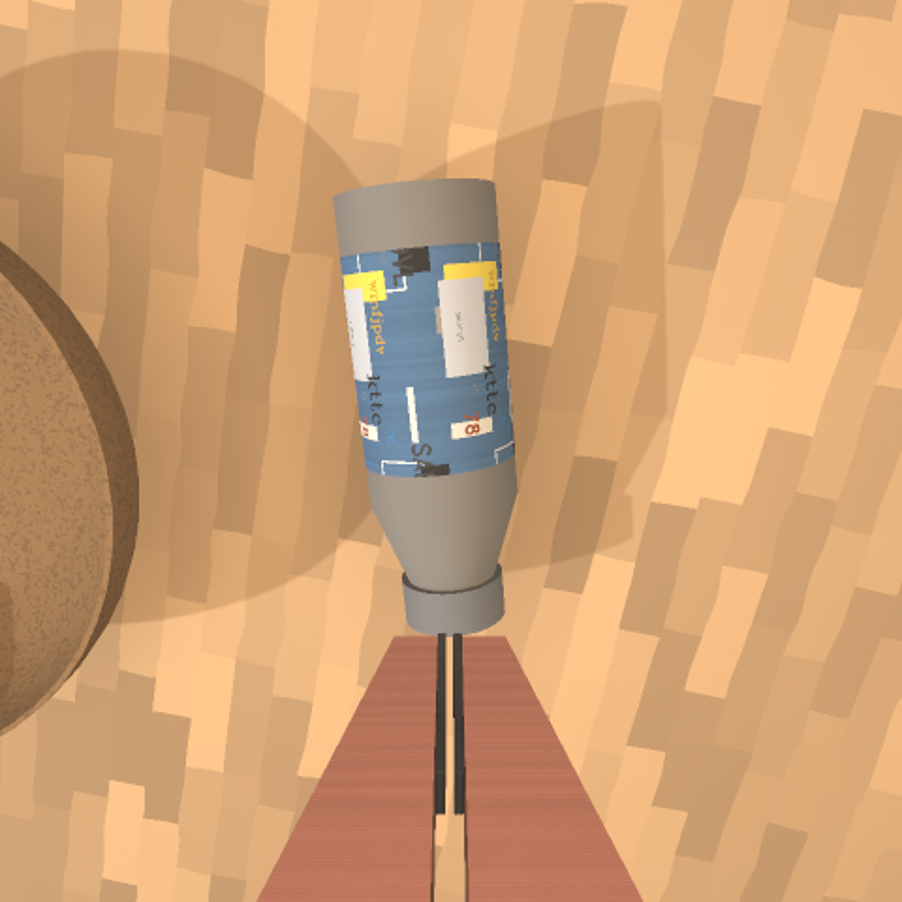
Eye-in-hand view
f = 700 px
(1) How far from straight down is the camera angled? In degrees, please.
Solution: 14
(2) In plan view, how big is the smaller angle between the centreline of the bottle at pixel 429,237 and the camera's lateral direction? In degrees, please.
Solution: 85
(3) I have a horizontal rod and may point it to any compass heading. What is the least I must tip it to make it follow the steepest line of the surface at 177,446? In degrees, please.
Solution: 0
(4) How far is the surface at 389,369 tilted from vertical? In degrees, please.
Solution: 66
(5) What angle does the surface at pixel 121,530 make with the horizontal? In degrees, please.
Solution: 87
